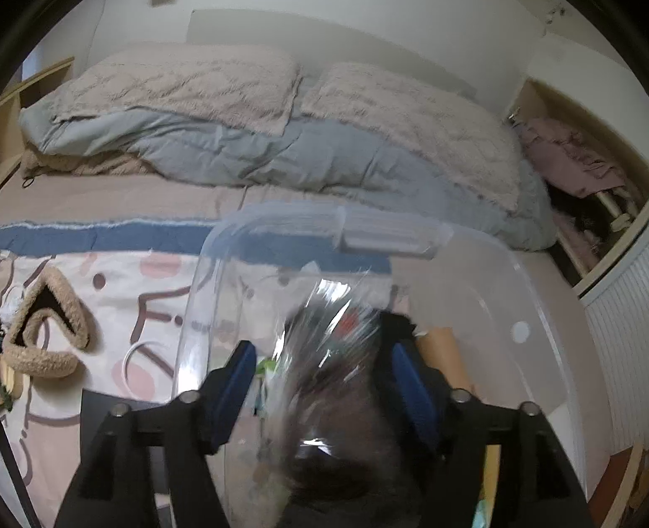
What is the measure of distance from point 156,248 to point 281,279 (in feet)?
0.66

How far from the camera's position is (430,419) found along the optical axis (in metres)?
0.07

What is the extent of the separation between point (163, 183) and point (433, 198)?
2.060ft

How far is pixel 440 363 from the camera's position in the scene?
215 mm

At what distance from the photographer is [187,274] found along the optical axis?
0.31 metres

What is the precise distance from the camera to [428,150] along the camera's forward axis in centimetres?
58.4

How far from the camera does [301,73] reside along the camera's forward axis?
631 millimetres

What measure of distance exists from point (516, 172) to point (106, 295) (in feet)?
3.34

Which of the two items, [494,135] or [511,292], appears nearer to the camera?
[511,292]

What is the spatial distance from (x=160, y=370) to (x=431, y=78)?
1.18m

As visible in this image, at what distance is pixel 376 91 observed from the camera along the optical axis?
1.774 feet

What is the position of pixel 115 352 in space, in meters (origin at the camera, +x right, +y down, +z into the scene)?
(-0.256, 0.102, 0.228)

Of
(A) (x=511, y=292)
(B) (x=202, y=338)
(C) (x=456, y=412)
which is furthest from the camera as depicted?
(A) (x=511, y=292)

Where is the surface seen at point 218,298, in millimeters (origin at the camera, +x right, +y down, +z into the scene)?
(-53, 17, 123)

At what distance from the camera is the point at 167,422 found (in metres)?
0.06

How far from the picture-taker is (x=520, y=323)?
0.18 meters

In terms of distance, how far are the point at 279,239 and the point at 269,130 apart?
0.41m

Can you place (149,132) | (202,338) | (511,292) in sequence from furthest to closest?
1. (149,132)
2. (511,292)
3. (202,338)

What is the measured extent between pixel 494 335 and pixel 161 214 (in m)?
0.53

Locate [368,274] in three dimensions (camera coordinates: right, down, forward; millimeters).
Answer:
(68, 16, 400)

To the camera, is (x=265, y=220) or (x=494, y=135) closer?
(x=265, y=220)

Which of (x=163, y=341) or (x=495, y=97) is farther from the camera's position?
(x=495, y=97)

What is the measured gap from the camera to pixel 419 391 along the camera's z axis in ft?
0.25
